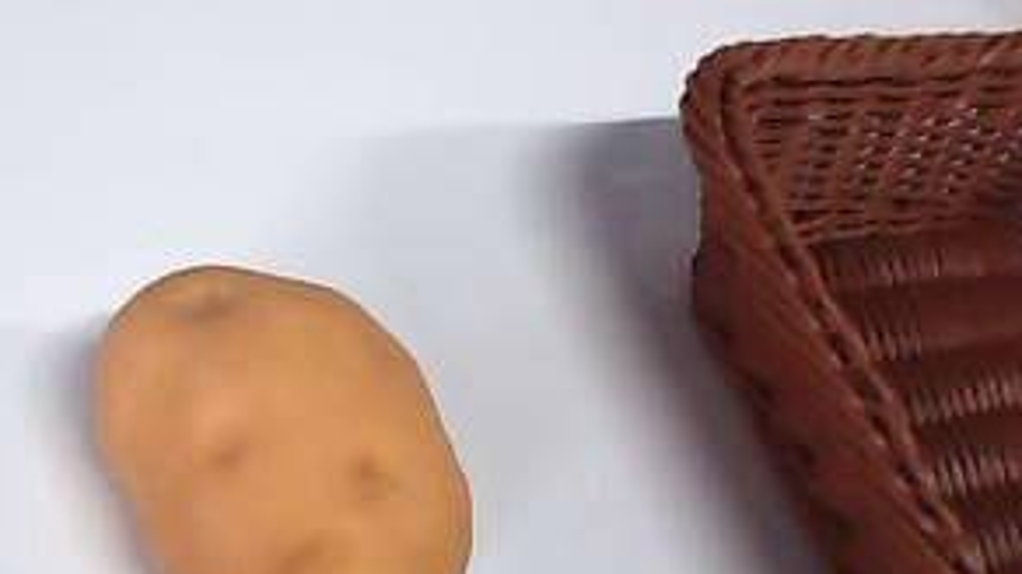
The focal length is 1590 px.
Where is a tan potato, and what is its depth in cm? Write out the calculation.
Pixel: (271, 435)
Edge pixels: (142, 530), (431, 398)
Span in pixels = √((431 − 142)² + (530 − 398)²) = 318 px
Physical span ≈ 6.5 cm
Distance from the camera = focal length × physical span / span in pixels = 1590 × 6.5 / 318 = 32.5 cm
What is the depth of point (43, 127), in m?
0.402
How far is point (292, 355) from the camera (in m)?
0.315
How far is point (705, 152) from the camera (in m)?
0.385
